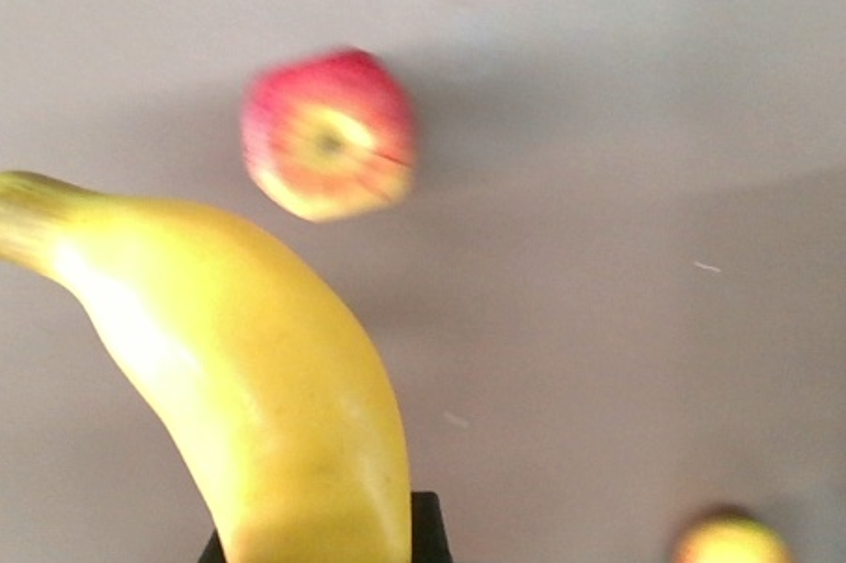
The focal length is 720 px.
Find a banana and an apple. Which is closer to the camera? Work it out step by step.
Banana: at (259, 373), depth ≈ 11.5 cm
Apple: at (327, 118), depth ≈ 26.8 cm
Depths: 11.5 < 26.8
Answer: banana
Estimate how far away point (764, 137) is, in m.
0.327
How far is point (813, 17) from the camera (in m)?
0.310
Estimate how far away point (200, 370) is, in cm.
11.6
